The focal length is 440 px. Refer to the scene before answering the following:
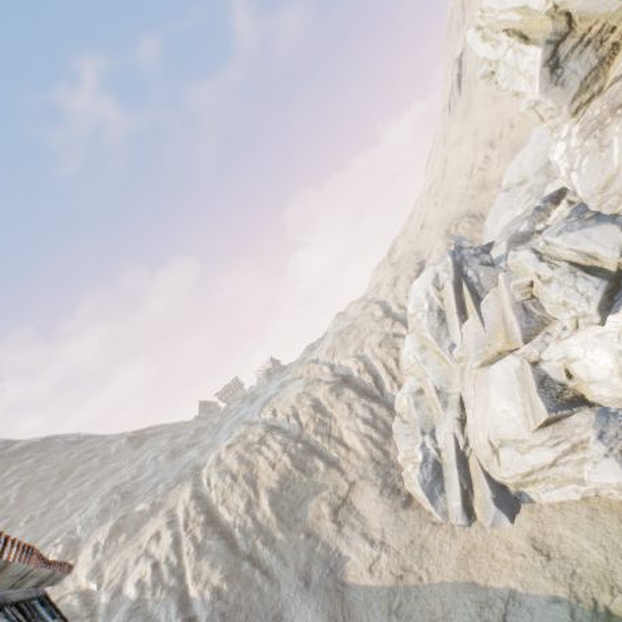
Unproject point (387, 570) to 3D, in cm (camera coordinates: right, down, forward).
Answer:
(398, 1357, 2160)

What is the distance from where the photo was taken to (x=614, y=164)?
68.2 ft

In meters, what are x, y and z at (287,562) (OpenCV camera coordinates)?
(-1.41, 15.69, 25.90)

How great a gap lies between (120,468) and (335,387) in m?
48.4

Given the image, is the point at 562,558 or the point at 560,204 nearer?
the point at 562,558

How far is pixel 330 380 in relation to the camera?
43.3m

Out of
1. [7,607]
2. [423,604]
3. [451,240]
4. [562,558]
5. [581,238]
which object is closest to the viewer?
[7,607]

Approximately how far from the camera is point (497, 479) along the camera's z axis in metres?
20.9

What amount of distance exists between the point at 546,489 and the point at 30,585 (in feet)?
67.0

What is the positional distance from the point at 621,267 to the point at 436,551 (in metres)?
15.6

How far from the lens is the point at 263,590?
81.4ft

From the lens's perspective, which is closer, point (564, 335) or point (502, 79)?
point (564, 335)

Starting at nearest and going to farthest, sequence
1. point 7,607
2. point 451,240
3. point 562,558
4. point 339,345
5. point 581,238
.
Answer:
point 7,607 → point 562,558 → point 581,238 → point 451,240 → point 339,345

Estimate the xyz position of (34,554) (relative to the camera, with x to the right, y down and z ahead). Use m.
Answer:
(-2.10, 1.87, 3.21)

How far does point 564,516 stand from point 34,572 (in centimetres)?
1992

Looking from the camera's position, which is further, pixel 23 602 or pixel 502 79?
pixel 502 79

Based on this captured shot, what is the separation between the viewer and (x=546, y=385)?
65.9 feet

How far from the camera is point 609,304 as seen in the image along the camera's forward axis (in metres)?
18.8

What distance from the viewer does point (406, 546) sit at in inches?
866

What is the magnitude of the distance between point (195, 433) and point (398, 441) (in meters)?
45.4

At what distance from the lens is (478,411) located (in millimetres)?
22980

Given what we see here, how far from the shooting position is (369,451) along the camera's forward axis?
30.4 metres

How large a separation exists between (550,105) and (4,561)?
1136 inches
